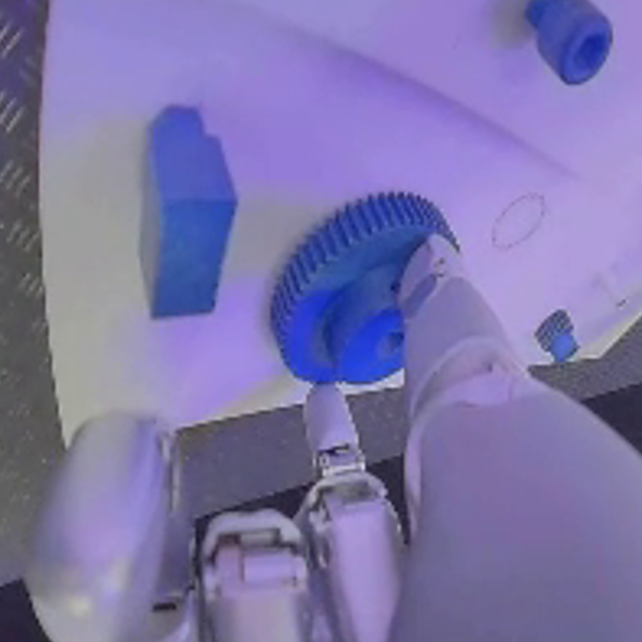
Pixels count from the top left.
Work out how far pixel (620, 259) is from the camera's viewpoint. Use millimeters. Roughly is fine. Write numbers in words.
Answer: two hundred twelve millimetres
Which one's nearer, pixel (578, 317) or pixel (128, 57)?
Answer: pixel (128, 57)
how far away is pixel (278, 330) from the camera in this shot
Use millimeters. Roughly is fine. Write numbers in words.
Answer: one hundred twenty-nine millimetres
